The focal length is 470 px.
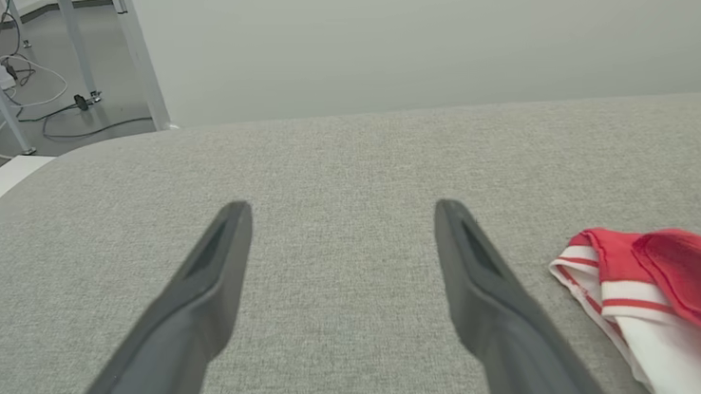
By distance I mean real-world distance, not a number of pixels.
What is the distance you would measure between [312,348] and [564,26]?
571mm

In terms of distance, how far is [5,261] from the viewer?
12.27 inches

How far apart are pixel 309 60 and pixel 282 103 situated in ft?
0.274

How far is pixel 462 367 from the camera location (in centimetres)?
21.8

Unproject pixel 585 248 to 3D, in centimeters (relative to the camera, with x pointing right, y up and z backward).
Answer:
(12.2, -2.7, -24.9)

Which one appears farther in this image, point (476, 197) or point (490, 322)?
point (476, 197)

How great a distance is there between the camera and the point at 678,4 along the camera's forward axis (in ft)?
1.936

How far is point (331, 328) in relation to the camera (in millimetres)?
241

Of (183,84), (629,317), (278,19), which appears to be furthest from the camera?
(183,84)

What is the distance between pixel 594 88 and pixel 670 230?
0.513 metres

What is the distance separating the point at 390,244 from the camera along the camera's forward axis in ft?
0.936

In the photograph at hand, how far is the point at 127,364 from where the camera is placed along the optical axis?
0.206 feet

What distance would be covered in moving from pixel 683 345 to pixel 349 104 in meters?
0.560

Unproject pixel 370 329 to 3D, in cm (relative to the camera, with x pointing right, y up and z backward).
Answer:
(1.0, -6.7, -23.8)

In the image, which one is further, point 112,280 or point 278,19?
point 278,19

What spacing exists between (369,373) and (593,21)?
0.584 meters

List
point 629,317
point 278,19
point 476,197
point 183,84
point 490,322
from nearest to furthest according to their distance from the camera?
point 490,322
point 629,317
point 476,197
point 278,19
point 183,84

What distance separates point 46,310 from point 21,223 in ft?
0.418

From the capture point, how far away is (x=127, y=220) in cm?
33.3

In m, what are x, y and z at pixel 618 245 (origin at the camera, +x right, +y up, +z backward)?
(0.132, -0.024, -0.235)

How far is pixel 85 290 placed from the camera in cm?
27.7

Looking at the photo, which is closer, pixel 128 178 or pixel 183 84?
pixel 128 178

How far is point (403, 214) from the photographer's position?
307 millimetres
